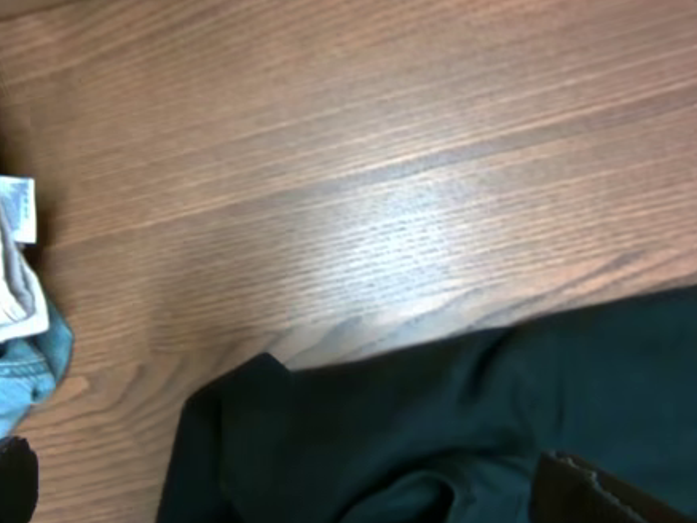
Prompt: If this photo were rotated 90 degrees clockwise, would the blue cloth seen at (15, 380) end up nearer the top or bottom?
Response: Top.

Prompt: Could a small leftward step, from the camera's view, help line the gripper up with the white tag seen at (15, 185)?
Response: Yes.

